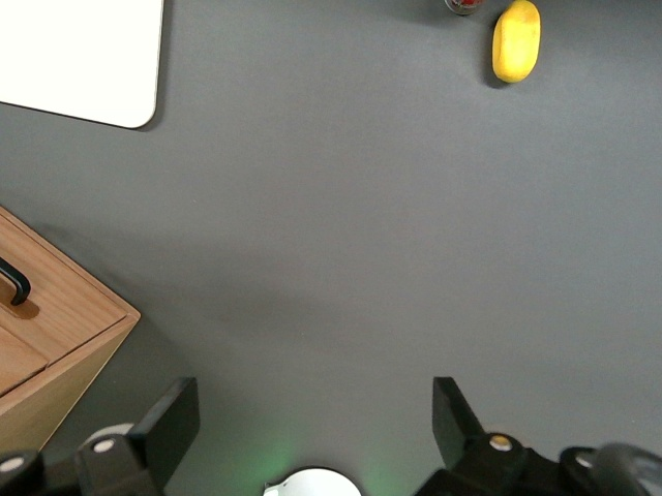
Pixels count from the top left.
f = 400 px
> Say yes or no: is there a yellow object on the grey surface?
Yes, there is.
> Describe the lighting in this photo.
The scene is evenly lit with soft shadows and a faint green glow near the bottom edge.
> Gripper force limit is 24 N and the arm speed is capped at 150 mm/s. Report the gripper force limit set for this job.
The gripper force limit is 24 N.
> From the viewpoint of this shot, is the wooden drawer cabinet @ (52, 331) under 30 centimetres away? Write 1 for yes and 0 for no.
0
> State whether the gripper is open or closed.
The gripper is open, with its two fingers spread apart.
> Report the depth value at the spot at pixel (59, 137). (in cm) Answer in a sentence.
The spot at pixel (59, 137) appears at a camera distance of 53.5 centimetres.
